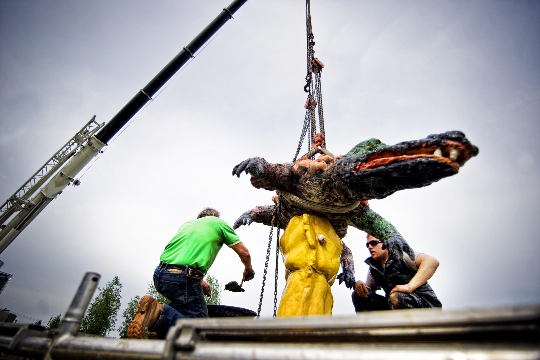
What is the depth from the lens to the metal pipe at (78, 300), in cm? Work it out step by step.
Edges: (91, 271), (66, 334)
True size parallel to the image plane ≈ 35.6 cm
Apparent size = sqrt((91 - 66)^2 + (334 - 271)^2) = 68 px
Focal length ≈ 250 px
Depth = focal length * true size / apparent size = 250 * 35.6 / 68 = 130.9 cm
